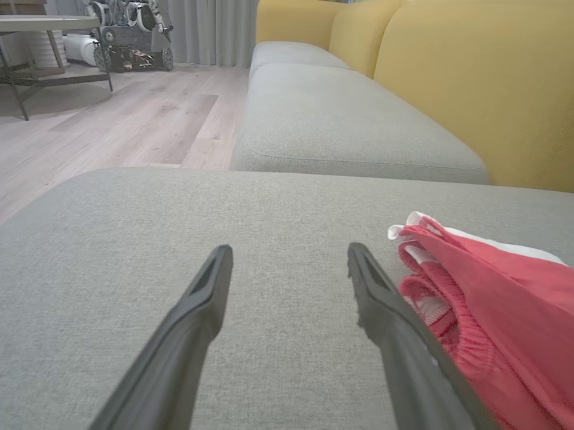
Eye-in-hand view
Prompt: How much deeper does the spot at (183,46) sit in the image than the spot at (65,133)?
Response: about 183.1 cm

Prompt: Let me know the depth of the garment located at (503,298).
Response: about 14.4 cm

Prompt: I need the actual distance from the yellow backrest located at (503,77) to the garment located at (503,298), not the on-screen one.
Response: about 72.7 cm

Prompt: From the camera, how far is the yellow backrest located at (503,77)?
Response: about 65.1 cm

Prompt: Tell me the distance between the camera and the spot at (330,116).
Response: about 69.1 cm

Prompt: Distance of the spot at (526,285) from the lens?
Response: about 19.3 cm

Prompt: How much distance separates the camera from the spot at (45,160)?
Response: about 117.7 cm

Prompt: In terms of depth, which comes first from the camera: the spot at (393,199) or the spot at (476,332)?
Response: the spot at (476,332)

